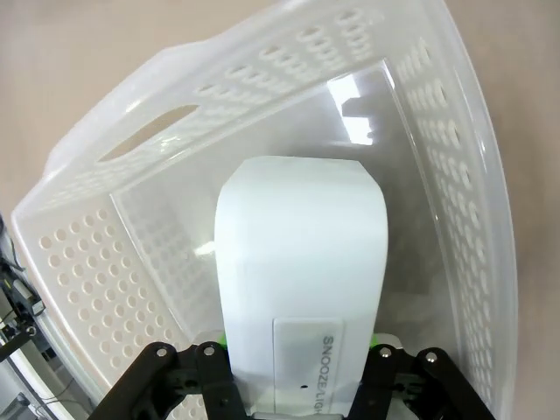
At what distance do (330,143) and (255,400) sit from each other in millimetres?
115

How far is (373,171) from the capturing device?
0.485ft

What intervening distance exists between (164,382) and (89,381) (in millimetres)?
822

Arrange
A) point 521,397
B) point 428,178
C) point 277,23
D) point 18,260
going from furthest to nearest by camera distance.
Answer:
point 18,260
point 521,397
point 428,178
point 277,23

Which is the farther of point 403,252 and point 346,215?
point 403,252

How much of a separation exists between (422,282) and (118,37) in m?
0.230

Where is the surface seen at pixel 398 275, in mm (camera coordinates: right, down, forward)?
(64, 32, 161)

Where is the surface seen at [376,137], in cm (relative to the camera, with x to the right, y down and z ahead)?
(4.5, -3.6, 13.9)

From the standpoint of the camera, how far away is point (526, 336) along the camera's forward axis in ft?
0.492

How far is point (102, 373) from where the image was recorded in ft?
0.513

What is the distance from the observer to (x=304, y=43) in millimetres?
93

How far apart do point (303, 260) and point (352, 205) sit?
0.020 m

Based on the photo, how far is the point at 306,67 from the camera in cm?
11.8

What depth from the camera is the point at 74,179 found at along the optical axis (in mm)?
133

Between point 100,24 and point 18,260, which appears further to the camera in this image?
point 18,260

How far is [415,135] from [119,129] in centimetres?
12.5

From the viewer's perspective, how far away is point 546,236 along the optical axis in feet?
0.423

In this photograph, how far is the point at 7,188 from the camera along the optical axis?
25.1 cm

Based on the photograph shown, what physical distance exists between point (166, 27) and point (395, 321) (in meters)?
0.213

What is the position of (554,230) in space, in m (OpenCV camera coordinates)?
(0.150, 0.008, 0.127)

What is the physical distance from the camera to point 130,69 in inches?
6.34

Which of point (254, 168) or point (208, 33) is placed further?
point (208, 33)

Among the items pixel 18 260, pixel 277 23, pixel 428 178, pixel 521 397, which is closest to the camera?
pixel 277 23
